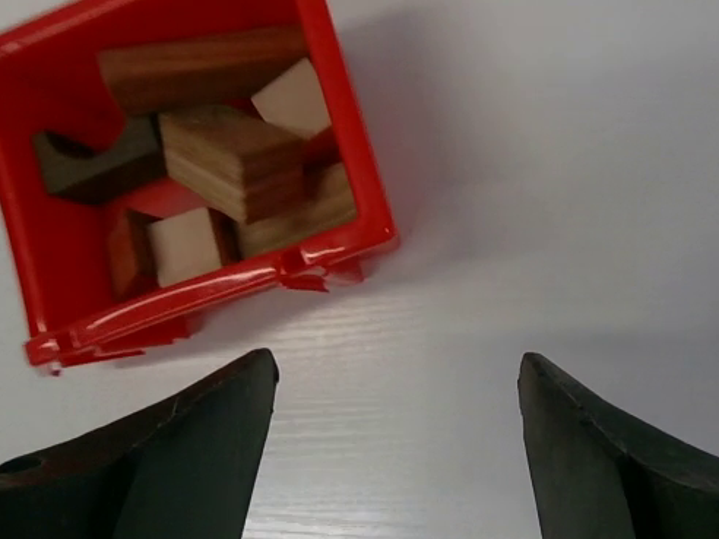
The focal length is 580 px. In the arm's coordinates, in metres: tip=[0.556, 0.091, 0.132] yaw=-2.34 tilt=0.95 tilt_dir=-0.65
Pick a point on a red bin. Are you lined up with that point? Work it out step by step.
Red bin: at (31, 79)
Spot straight below the gripper: (446, 352)
Error right in the image ~ -0.155 m
Error up in the image ~ 0.107 m
Image right, in the arm's axes = (cos(yaw), sin(yaw)) = (cos(-2.34), sin(-2.34)) = (-0.696, -0.718)
Image up, in the arm's axes = (-sin(yaw), cos(yaw)) = (0.718, -0.696)
Move = error right * image right + error up * image up = -0.155 * (-0.696, -0.718) + 0.107 * (0.718, -0.696) = (0.185, 0.037) m
Goal = tip + move = (0.556, 0.091) + (0.185, 0.037) = (0.741, 0.128) m
Distance to move = sqrt(0.185**2 + 0.037**2) = 0.189 m
Lined up (within 0.02 m)? 0.189 >= 0.02, so no
